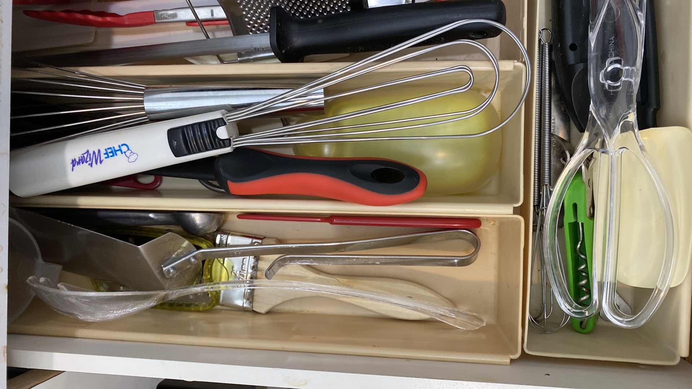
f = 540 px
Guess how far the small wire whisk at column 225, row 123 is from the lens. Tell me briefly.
25.7 cm from the camera.
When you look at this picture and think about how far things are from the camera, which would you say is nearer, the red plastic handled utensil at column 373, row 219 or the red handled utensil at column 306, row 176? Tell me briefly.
Going with the red handled utensil.
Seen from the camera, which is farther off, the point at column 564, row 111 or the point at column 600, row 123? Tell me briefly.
The point at column 564, row 111, I'd say.
